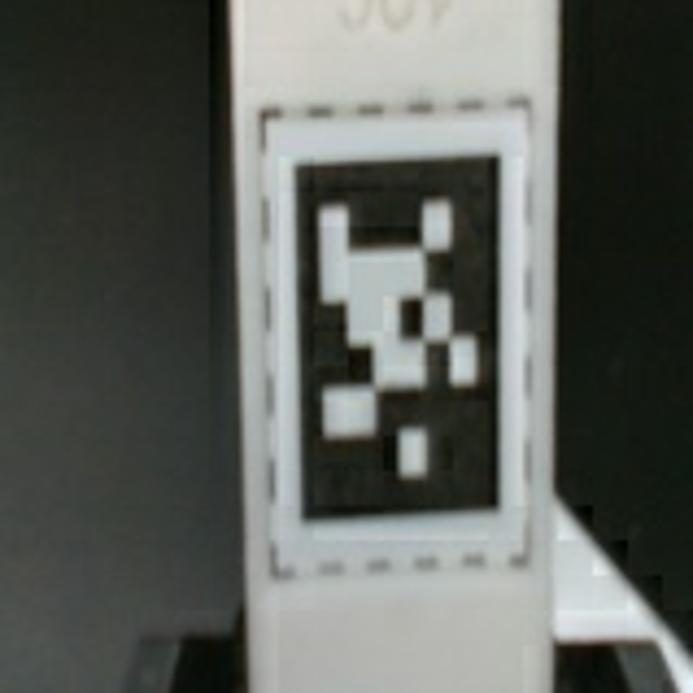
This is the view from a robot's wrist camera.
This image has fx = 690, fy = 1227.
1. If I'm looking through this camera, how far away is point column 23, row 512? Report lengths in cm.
12.8
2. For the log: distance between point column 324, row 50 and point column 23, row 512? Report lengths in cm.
9.0
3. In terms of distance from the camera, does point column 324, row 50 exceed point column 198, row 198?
no
